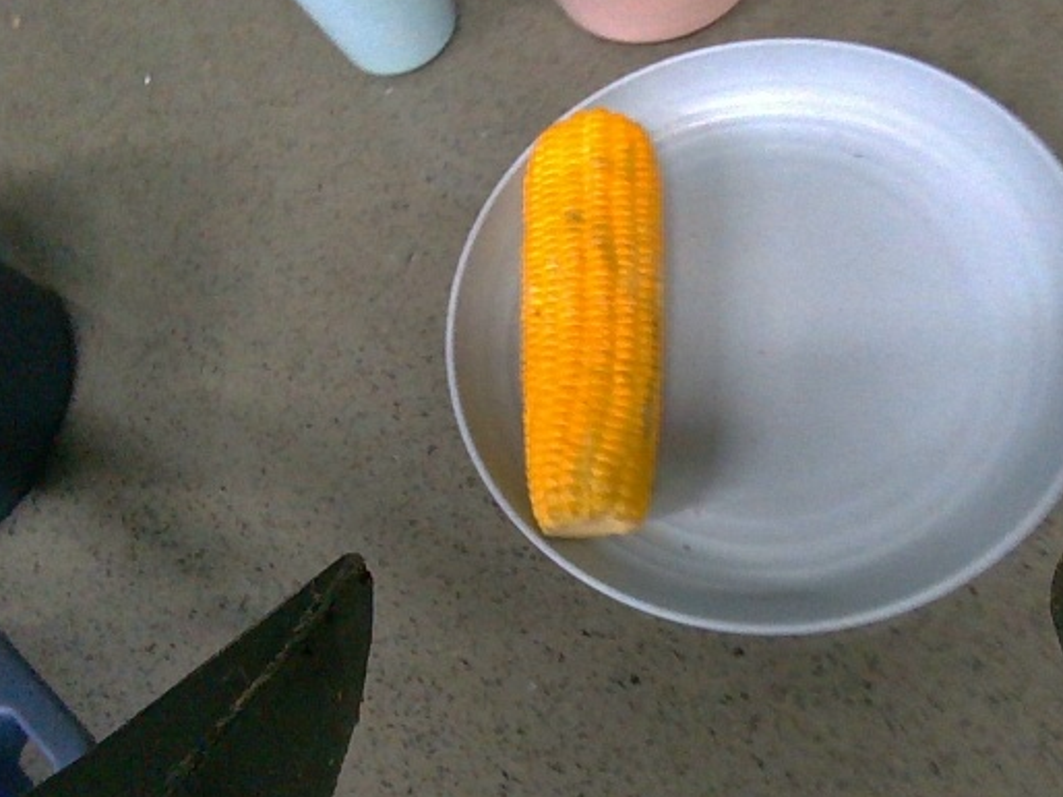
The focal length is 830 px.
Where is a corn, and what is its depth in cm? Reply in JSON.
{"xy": [592, 245], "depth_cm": 27.6}
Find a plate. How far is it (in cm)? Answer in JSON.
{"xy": [892, 286], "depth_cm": 29.9}
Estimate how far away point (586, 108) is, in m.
0.326
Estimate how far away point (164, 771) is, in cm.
6.4
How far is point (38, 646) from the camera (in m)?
0.309
